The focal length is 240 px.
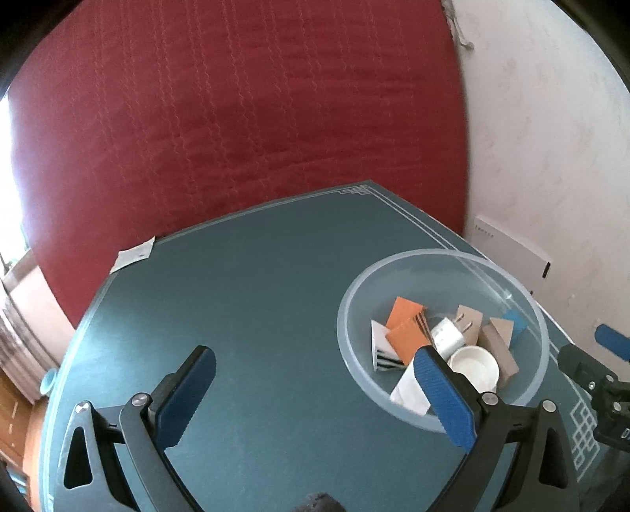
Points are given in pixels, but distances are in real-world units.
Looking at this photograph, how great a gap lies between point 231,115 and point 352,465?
2.236ft

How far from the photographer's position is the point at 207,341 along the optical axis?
0.898 ft

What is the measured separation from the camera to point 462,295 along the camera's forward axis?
263 millimetres

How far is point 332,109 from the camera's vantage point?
53.5 cm

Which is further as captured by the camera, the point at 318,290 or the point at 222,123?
the point at 222,123

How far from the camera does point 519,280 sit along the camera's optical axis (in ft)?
2.281

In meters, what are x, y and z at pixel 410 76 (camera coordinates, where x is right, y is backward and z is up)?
(0.282, -0.516, 0.610)

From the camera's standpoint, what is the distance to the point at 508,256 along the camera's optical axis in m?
0.729

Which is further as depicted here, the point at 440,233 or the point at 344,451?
the point at 440,233

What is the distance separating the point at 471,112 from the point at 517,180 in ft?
1.005

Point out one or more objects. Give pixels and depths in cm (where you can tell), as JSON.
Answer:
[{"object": "paper slip", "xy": [134, 254], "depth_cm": 51.7}, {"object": "green table mat", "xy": [256, 295], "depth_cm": 33.0}, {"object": "white plug", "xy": [447, 335], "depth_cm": 18.8}, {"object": "white round cup", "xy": [475, 366], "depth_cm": 16.9}, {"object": "red mattress", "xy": [236, 118], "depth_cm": 48.7}, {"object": "clear plastic bowl", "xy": [524, 311]}]

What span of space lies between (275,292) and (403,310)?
0.174m

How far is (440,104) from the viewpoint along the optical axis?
1.912 ft

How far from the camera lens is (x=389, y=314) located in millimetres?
260

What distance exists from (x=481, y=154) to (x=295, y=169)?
0.703 metres

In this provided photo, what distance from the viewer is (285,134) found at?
21.39 inches

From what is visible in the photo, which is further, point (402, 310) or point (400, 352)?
point (402, 310)

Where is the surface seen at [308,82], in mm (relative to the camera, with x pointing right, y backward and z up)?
(-24, -481, 499)
